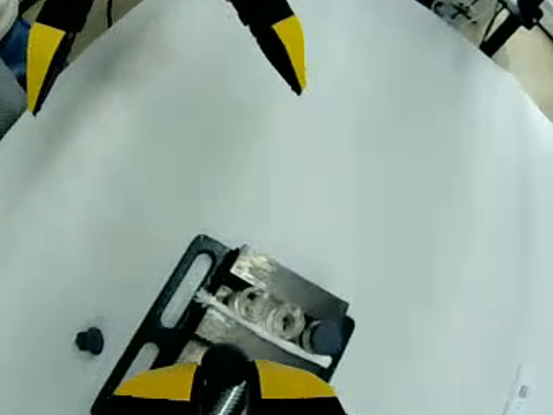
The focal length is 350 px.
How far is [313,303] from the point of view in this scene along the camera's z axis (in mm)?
207

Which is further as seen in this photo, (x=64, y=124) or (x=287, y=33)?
(x=64, y=124)

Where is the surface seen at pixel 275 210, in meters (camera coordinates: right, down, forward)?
(0.000, 0.003, 0.267)

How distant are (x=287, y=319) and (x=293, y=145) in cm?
15.3

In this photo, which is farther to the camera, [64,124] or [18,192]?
[64,124]

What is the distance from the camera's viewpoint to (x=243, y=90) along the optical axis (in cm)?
29.6

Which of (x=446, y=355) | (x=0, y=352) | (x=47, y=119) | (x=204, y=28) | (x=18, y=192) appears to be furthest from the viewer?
(x=204, y=28)

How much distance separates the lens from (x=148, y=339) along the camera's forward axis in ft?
0.669

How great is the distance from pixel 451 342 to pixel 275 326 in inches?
8.02

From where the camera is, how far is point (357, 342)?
254 mm

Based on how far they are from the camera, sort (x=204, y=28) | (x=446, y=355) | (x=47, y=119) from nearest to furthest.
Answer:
1. (x=47, y=119)
2. (x=446, y=355)
3. (x=204, y=28)

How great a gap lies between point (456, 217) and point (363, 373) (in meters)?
0.186

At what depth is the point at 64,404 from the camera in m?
0.173

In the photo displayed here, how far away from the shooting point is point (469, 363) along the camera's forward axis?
28.2 centimetres

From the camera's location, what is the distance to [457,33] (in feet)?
1.583

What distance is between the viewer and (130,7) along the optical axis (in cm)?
118.5

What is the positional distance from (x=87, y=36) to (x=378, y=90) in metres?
1.242

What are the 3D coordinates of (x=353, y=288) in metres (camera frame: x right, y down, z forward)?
(0.063, 0.064, 0.267)

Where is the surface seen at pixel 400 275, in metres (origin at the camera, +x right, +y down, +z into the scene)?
(0.110, 0.059, 0.285)

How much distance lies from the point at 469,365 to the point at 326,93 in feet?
1.009

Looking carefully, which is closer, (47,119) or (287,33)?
(287,33)

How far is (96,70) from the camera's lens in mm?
259

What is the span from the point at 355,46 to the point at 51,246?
37.2 centimetres
